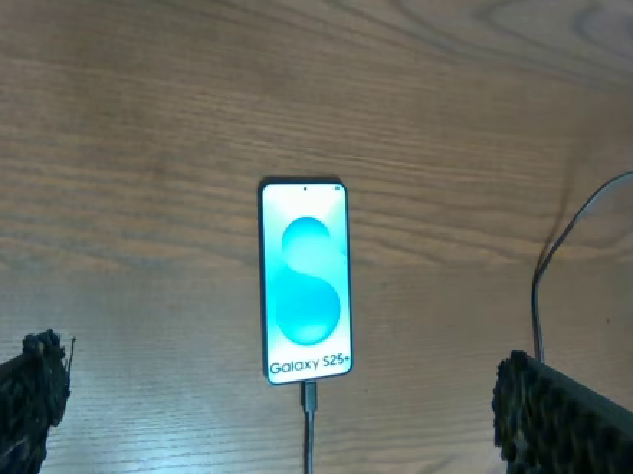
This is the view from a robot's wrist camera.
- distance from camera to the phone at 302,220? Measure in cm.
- around 37.2 cm
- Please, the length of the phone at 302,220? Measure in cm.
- around 15.9 cm
